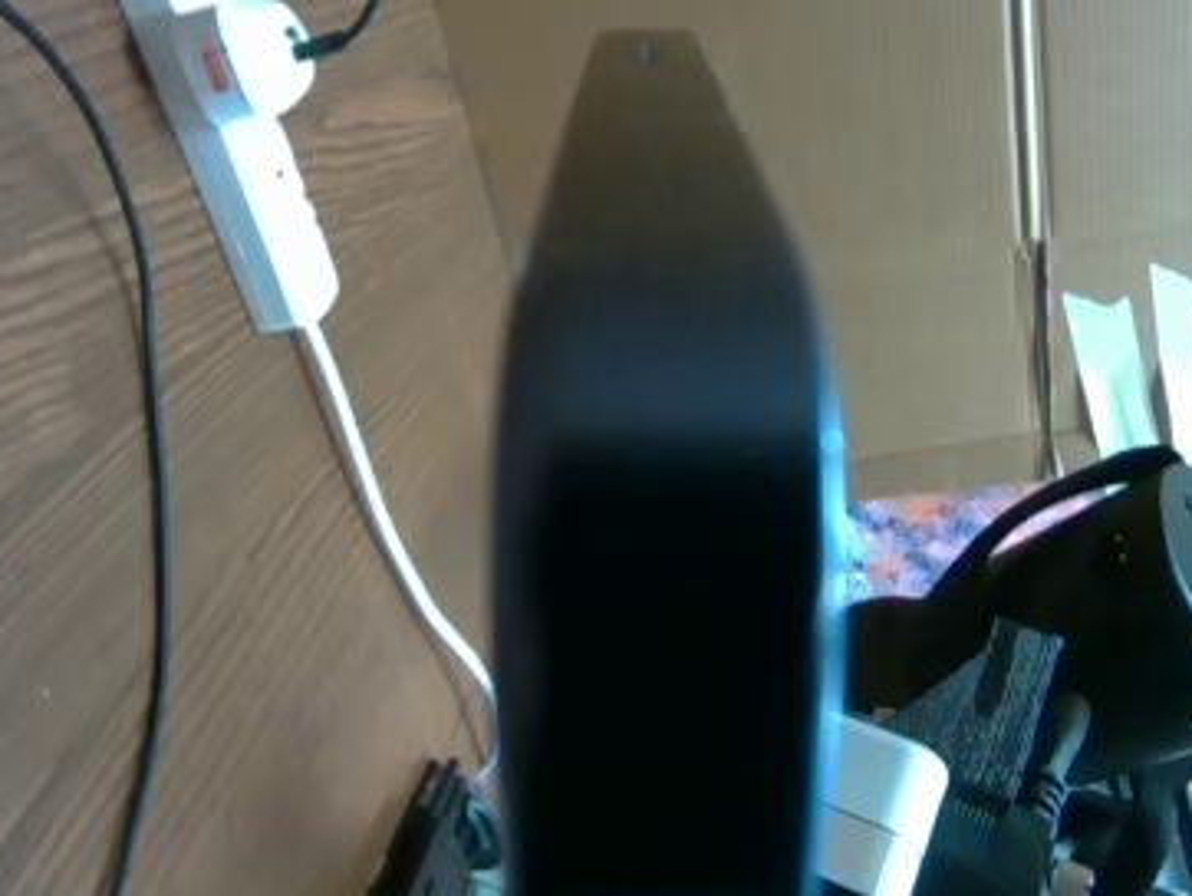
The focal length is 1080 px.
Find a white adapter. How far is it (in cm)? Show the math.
Pixel: (215, 34)
Edge pixels: (178, 135), (311, 79)
Size in pixels = √((311 - 178)² + (135 - 79)²) = 144 px
Actual size ≈ 6.6 cm
Depth = focal length × actual size / size in pixels = 1080 × 6.6 / 144 = 49.5 cm
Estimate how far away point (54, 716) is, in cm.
38.5
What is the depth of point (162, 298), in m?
0.471
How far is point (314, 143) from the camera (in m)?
0.615
